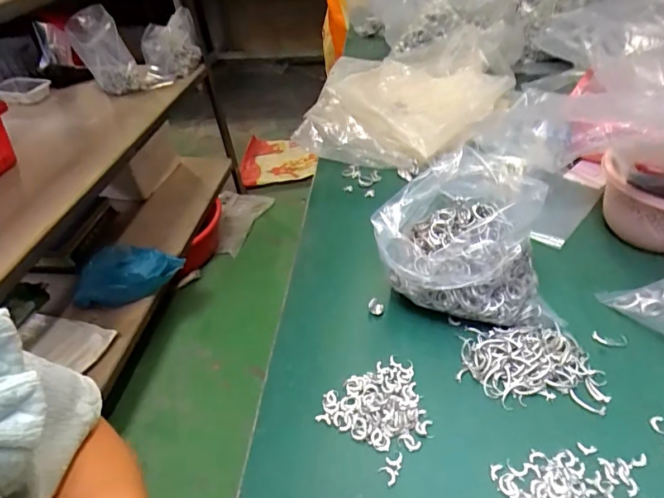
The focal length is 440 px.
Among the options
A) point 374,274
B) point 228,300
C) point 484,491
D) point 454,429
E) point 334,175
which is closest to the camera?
point 484,491

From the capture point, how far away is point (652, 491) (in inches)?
13.03

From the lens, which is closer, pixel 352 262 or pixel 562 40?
pixel 352 262

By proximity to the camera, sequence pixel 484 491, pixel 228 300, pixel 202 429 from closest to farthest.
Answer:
pixel 484 491 → pixel 202 429 → pixel 228 300

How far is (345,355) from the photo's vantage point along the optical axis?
43.7cm

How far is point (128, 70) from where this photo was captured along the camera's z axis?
150.3cm

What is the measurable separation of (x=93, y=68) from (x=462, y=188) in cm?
159.9

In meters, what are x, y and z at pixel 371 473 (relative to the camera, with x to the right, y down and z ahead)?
(0.032, 0.180, 0.352)

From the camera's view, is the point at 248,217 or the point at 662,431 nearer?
the point at 662,431

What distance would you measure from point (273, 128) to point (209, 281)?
83.9cm

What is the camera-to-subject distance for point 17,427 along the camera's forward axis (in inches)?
8.55

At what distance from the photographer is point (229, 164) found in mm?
1770

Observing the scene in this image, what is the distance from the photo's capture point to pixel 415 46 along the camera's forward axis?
3.058 ft

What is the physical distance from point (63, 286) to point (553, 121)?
1323mm

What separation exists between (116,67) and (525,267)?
5.193 ft

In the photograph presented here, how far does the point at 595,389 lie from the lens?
391mm

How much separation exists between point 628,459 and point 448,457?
0.460 ft

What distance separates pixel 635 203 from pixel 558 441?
0.924 ft

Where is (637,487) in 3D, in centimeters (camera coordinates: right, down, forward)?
(23.2, 18.1, 33.3)

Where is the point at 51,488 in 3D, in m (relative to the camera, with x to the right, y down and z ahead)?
(-0.178, 0.152, 0.278)

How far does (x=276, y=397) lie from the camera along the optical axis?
1.340 feet

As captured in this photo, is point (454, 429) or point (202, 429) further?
point (202, 429)

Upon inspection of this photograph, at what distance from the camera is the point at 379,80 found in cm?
86.2
